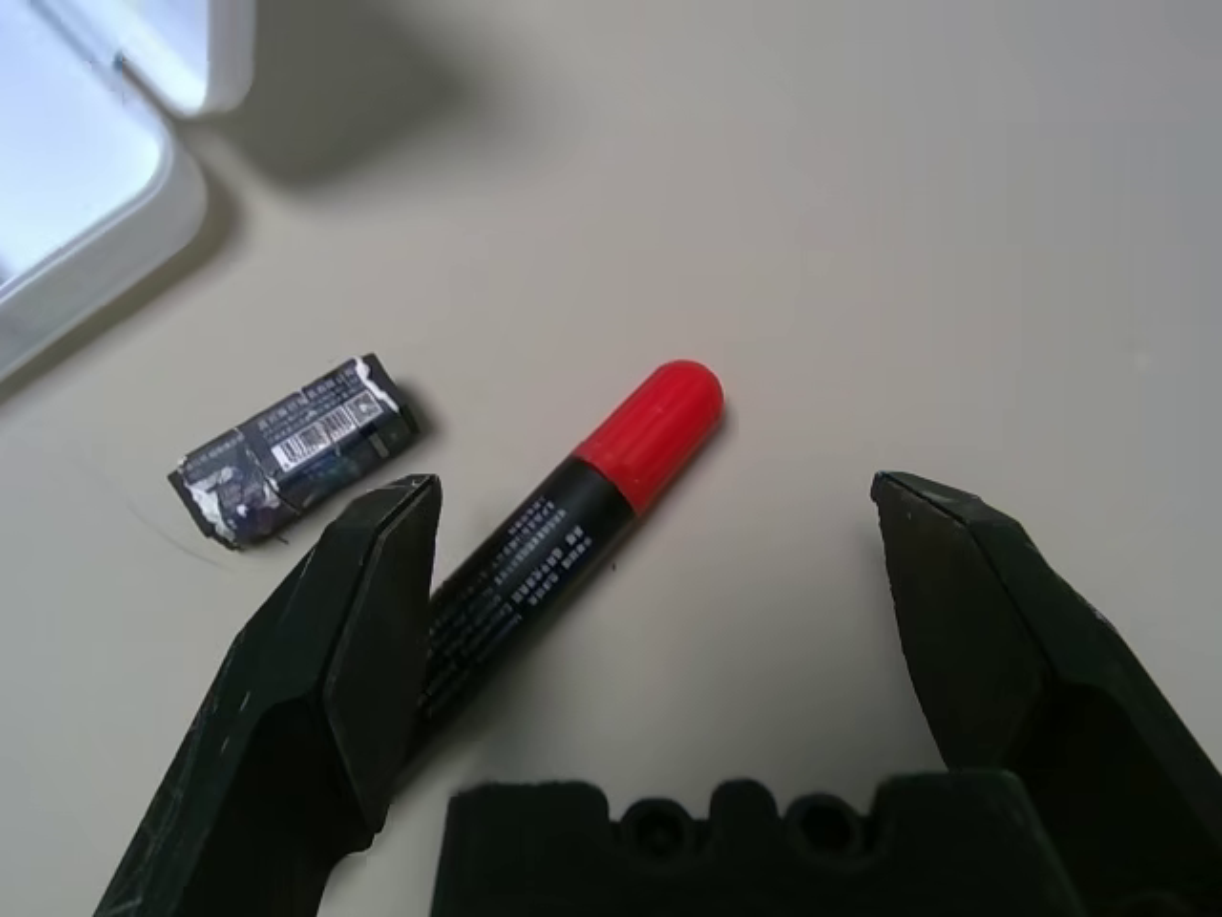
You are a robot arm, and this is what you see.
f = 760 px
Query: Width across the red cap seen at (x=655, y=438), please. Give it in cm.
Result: 1.7 cm.
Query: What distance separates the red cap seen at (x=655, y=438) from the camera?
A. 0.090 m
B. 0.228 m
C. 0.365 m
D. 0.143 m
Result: D.
